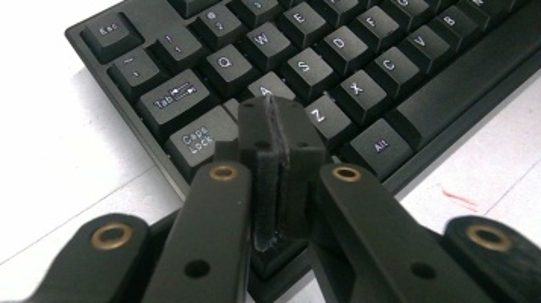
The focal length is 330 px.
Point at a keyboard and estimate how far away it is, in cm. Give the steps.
Location: (399, 52)
Opposite edges: (102, 86), (515, 86)
Size in pixels = 515 - 102 = 413 px
Actual size ~ 16.1 cm
Distance from the camera = focal length * actual size / size in pixels = 330 * 16.1 / 413 = 12.9 cm
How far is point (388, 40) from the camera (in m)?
0.132
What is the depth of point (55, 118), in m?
0.133
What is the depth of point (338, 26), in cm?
13.5
